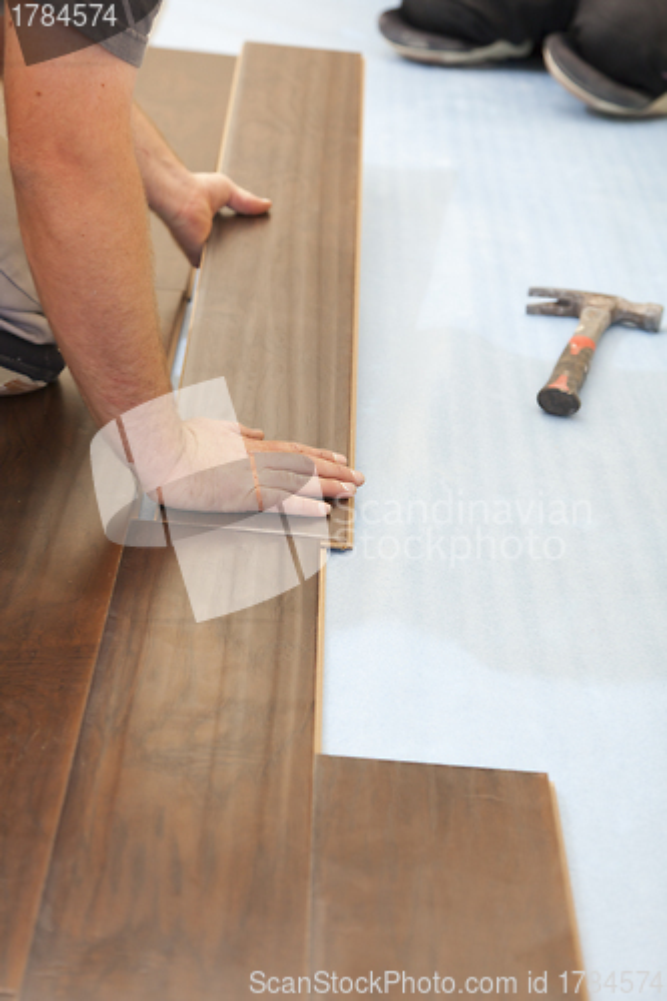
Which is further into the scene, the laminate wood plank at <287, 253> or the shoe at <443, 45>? shoe
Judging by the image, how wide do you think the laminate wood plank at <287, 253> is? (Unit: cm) 19
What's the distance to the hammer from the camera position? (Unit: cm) 152
